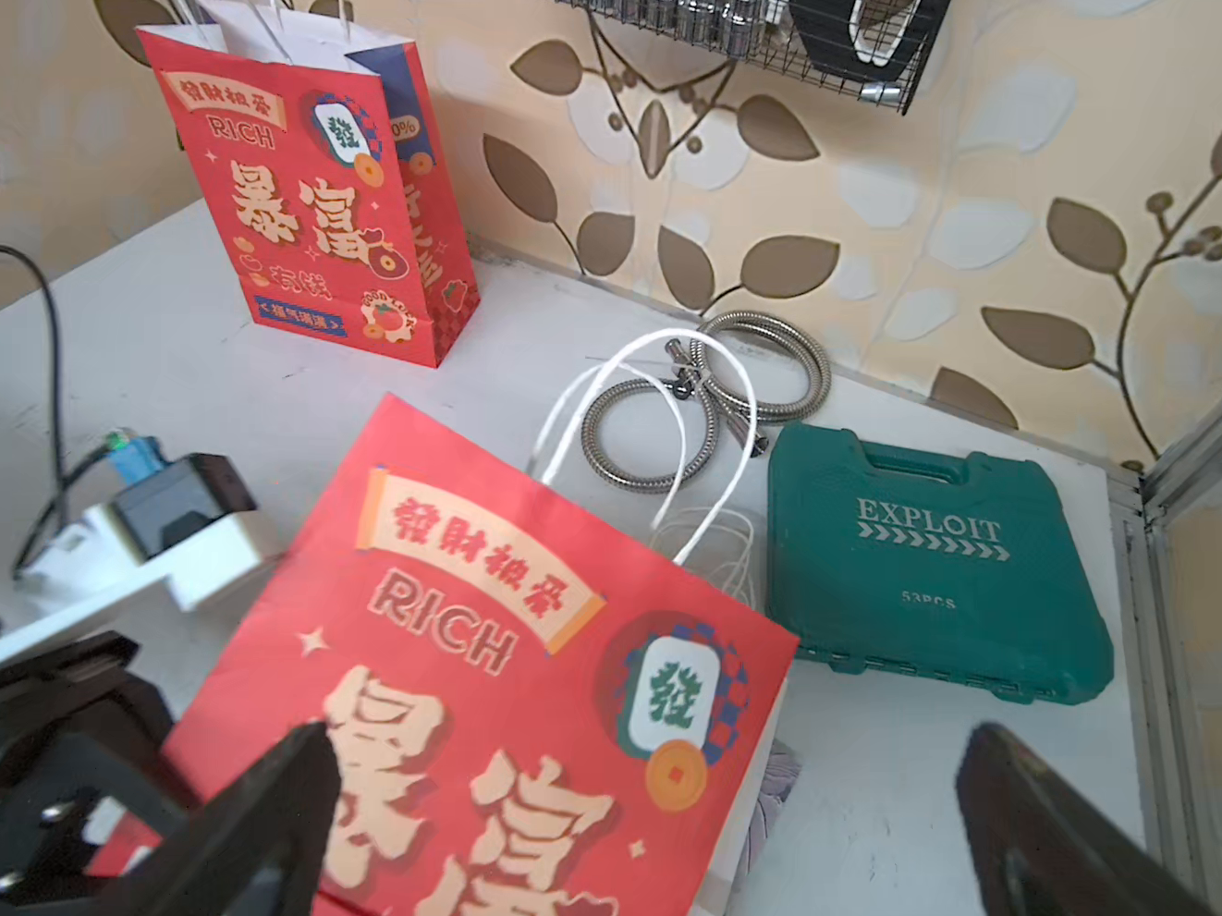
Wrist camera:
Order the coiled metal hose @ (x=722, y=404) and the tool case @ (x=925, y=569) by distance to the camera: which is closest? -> the tool case
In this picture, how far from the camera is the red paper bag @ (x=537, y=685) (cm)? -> 25.9 cm
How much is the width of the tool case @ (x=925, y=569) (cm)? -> 25.5 cm
